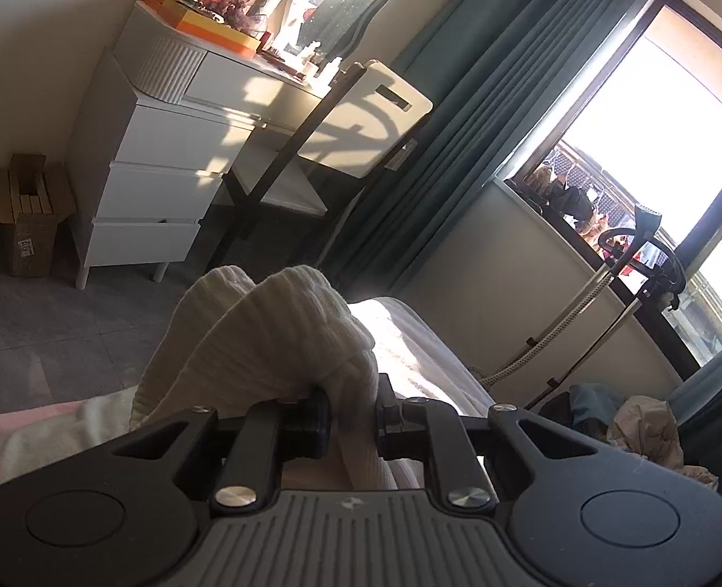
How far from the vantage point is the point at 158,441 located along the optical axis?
0.077 m

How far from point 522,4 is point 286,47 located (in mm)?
1084

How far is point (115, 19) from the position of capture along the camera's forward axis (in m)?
0.704

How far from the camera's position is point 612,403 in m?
1.182

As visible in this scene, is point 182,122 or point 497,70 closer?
point 182,122

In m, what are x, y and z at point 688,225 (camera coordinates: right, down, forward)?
(1.405, -0.283, 1.244)

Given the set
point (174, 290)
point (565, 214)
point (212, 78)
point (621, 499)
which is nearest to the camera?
point (621, 499)

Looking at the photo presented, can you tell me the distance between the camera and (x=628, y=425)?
103.8 centimetres

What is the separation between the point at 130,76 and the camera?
675 millimetres

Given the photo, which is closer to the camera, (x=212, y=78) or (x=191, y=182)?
(x=212, y=78)

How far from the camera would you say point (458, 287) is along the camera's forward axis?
5.421ft

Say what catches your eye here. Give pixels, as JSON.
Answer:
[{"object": "ribbed cream cuff", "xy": [272, 341]}]

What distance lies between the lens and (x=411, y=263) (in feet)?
5.459

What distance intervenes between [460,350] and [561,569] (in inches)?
66.00

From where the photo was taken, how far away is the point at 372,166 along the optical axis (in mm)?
1197

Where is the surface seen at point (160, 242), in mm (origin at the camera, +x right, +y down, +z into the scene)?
(-559, -140, 1001)

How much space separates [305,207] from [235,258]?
0.422 metres

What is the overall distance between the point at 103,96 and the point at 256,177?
54.0 centimetres
